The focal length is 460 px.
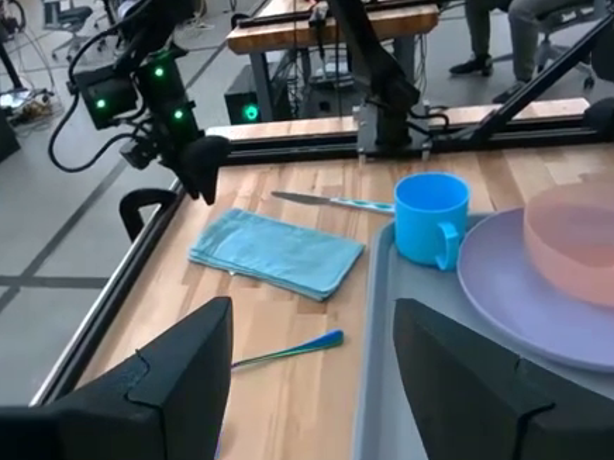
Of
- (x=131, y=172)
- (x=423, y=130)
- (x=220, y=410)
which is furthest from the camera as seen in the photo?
(x=131, y=172)

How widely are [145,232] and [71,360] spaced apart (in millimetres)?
247

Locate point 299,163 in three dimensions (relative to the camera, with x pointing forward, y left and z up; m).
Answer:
(0.848, 0.016, 0.122)

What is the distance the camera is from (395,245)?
2.009 ft

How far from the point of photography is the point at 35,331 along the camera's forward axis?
178.7 centimetres

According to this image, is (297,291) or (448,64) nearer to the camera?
(297,291)

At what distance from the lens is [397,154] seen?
2.647 feet

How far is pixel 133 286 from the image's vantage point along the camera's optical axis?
621mm

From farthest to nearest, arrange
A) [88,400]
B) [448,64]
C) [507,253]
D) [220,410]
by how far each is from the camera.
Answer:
[448,64] > [507,253] > [220,410] > [88,400]

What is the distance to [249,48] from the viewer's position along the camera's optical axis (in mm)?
1778

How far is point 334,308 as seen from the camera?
544 millimetres

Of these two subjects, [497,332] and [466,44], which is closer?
[497,332]

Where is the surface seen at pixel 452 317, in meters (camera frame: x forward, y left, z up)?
(0.508, -0.159, -0.096)

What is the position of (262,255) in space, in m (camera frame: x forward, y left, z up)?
(0.636, 0.063, -0.036)

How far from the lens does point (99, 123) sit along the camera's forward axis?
0.57 m

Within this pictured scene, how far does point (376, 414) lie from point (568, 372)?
7.29 inches

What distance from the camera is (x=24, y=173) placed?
3026mm

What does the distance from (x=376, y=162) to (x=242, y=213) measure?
0.849 feet

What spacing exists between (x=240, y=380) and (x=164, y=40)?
425 millimetres

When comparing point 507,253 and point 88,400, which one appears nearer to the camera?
point 88,400

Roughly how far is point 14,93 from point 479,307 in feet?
15.19

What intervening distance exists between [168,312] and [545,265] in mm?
442

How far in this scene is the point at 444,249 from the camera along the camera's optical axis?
0.54 m
